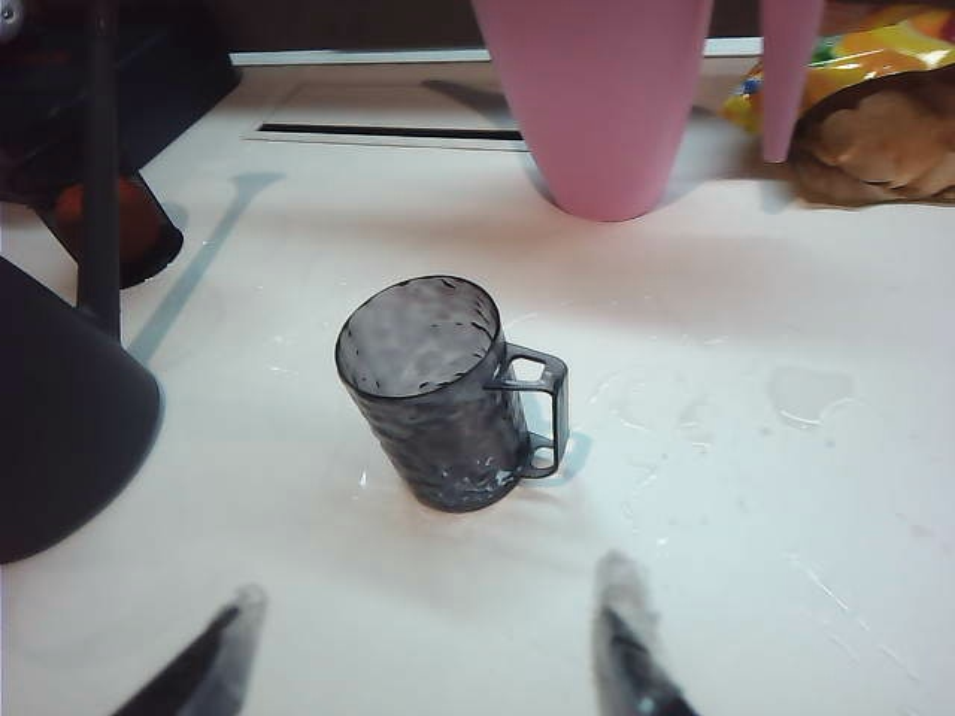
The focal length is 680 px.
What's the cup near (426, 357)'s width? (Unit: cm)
approximately 7.7 cm
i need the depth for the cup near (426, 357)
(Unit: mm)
approximately 336 mm
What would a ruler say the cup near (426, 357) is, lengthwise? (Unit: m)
approximately 0.115 m
